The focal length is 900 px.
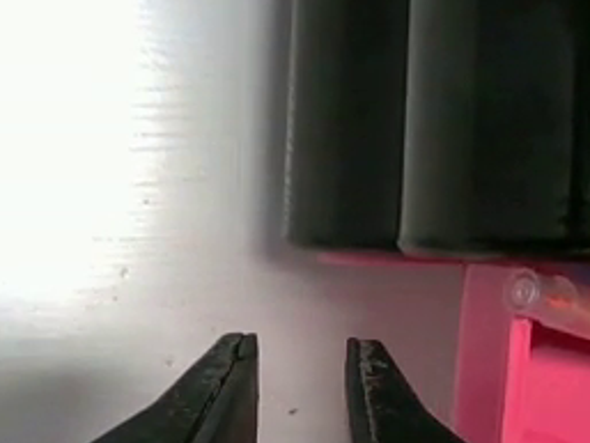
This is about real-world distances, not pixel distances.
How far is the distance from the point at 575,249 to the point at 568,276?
0.01 metres

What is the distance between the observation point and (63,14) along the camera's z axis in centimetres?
23.4

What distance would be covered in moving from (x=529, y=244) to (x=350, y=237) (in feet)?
0.20

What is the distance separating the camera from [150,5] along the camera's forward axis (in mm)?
244

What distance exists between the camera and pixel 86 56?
237mm

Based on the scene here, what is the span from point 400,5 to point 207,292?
0.10m

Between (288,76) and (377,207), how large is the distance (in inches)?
2.87

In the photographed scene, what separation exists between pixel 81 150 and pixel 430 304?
0.376ft

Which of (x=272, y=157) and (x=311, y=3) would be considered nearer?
(x=311, y=3)

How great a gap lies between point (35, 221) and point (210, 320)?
0.175 feet

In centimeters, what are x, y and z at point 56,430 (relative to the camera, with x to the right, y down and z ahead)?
(-6.1, 5.4, 23.2)

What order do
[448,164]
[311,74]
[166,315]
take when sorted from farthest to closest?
[166,315]
[311,74]
[448,164]

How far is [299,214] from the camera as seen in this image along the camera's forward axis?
0.22 m

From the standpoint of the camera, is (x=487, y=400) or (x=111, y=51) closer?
(x=487, y=400)

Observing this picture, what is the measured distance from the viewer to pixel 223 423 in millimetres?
119

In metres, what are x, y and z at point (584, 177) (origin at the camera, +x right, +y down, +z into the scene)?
(0.048, -0.007, 0.148)

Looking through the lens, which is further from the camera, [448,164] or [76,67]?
[76,67]

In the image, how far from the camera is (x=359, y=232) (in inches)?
8.07

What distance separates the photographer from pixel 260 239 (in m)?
0.26

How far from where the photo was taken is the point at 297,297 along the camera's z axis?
0.852 ft

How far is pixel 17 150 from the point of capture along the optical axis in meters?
0.23

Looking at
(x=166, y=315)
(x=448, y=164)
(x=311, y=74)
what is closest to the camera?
(x=448, y=164)

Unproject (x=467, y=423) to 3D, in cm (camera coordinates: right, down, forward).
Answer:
(3.5, 4.0, 17.8)
